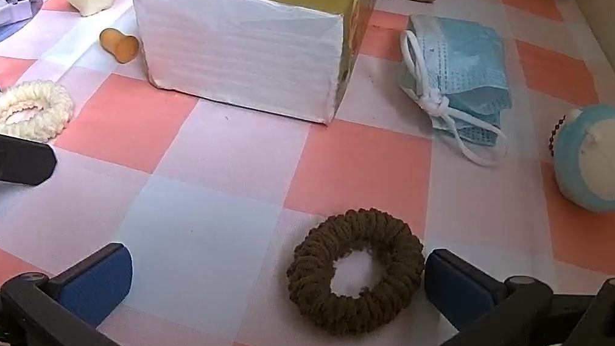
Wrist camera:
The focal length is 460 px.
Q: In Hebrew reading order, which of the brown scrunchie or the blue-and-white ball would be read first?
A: The blue-and-white ball
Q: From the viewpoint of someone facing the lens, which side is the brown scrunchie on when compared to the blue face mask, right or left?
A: Right
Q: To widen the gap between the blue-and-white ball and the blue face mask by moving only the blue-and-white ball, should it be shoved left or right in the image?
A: Right
